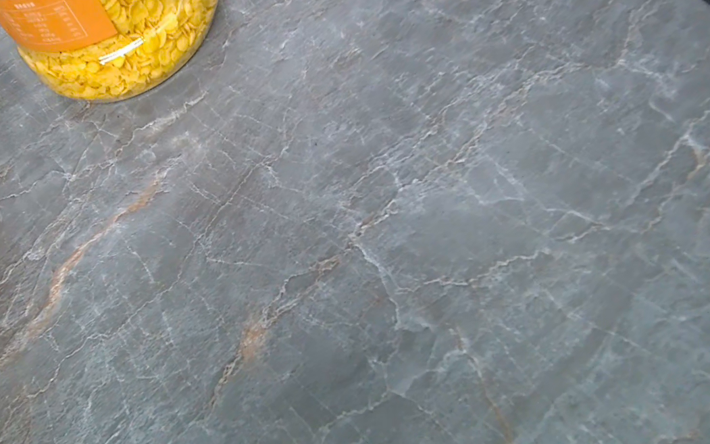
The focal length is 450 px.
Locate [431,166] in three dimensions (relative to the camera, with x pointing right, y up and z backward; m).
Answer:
(0.033, 0.024, -0.227)

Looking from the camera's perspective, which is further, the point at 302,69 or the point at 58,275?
the point at 302,69

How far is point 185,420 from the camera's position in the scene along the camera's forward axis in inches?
7.12

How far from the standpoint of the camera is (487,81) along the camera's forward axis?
24.6cm

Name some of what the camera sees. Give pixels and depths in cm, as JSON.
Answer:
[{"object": "table", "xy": [461, 243], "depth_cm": 20.9}]

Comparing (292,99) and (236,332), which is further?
(292,99)

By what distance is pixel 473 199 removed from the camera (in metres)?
0.22

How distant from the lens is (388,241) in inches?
8.33

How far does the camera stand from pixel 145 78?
0.25 metres

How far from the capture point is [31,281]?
21.3 cm

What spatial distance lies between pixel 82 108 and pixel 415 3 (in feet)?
0.70

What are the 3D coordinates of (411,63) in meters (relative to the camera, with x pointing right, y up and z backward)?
(0.026, 0.079, -0.255)

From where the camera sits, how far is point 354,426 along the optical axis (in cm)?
17.9

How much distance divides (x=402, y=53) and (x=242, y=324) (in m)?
0.16

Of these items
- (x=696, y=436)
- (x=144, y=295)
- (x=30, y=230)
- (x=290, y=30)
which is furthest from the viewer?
(x=290, y=30)

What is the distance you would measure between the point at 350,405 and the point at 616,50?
0.20 m

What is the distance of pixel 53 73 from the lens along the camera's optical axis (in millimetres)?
235

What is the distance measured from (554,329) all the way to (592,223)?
0.05m
